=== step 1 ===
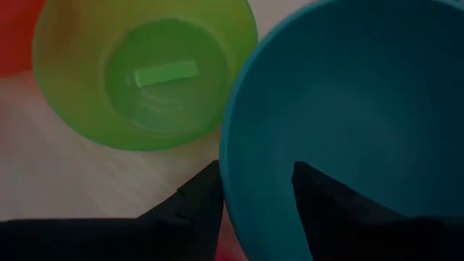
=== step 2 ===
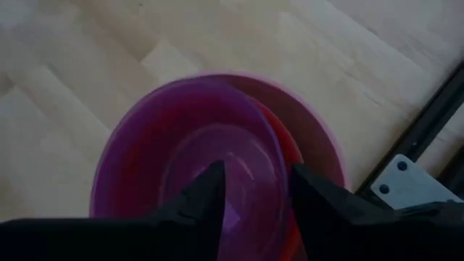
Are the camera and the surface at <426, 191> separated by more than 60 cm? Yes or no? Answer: No
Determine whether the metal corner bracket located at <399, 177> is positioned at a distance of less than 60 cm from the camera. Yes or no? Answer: Yes
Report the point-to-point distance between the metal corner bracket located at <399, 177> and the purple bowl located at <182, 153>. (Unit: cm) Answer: 22
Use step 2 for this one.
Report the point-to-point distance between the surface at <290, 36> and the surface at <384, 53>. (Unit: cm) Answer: 11
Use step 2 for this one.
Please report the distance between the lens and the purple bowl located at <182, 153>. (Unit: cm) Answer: 14
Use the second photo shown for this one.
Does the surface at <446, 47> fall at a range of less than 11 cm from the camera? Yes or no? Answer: No
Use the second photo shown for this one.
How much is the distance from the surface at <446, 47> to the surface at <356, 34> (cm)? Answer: 10
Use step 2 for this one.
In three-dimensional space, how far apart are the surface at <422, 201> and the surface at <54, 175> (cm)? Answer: 41
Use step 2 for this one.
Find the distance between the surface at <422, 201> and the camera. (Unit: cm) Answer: 23
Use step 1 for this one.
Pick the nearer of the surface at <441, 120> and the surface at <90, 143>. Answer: surface at <441, 120>
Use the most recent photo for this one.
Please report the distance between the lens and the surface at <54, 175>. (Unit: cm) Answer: 28
